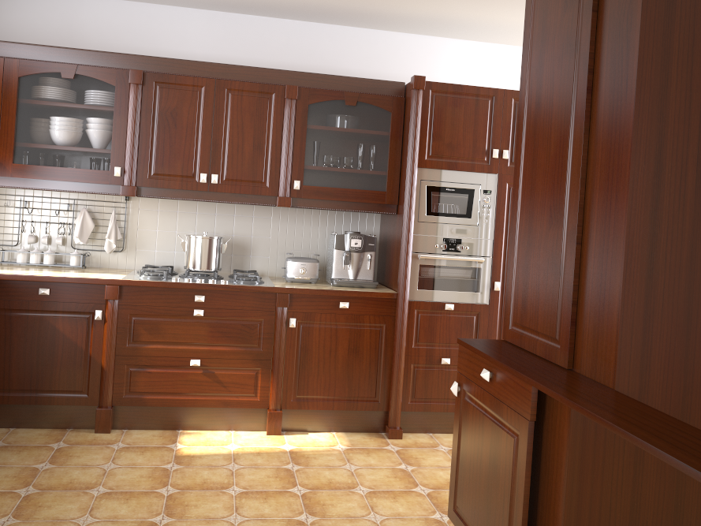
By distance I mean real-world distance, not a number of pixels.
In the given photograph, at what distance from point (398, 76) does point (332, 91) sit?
0.71 m

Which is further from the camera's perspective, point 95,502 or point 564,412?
point 95,502

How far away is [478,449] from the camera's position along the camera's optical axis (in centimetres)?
239

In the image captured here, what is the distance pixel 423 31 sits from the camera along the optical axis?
14.5 feet

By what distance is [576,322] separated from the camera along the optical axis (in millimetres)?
2160

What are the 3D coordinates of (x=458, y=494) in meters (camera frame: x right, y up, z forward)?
(0.39, -0.83, 2.56)

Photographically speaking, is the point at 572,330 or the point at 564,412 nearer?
the point at 564,412

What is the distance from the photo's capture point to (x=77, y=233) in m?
4.07

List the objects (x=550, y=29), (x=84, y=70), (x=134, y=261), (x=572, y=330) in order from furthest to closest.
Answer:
(x=134, y=261)
(x=84, y=70)
(x=550, y=29)
(x=572, y=330)

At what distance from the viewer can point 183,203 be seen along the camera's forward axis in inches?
169

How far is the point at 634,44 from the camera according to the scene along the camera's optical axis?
1.90 m

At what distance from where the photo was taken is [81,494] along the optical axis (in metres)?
2.94

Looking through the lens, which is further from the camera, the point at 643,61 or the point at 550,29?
the point at 550,29

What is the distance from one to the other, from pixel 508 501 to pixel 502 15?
9.30 ft

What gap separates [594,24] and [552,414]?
117 cm

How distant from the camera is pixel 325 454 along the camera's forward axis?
11.9ft

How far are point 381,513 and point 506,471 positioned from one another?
3.16ft

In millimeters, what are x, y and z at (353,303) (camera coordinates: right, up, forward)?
(17, -224, 3945)

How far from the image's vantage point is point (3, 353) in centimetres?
363

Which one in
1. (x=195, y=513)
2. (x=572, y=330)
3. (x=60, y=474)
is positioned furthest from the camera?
(x=60, y=474)

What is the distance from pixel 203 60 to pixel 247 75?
1.77 feet

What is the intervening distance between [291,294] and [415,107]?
125 centimetres

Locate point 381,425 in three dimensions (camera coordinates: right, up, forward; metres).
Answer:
(0.18, -0.93, 4.05)
